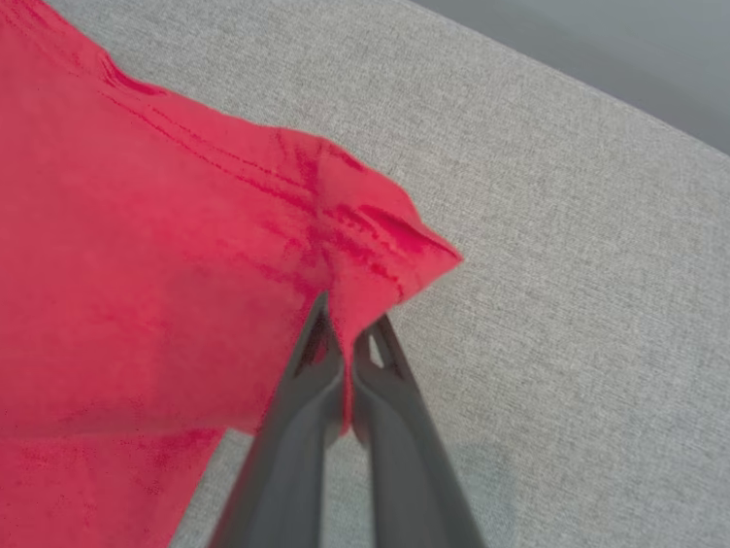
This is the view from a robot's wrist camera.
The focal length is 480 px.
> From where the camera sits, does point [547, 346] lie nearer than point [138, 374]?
no
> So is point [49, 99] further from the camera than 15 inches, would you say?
no
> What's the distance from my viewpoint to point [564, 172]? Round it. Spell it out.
eight inches
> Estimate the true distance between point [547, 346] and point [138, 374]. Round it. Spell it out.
six inches
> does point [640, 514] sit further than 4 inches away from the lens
yes
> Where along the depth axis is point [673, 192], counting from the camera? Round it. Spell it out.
nine inches
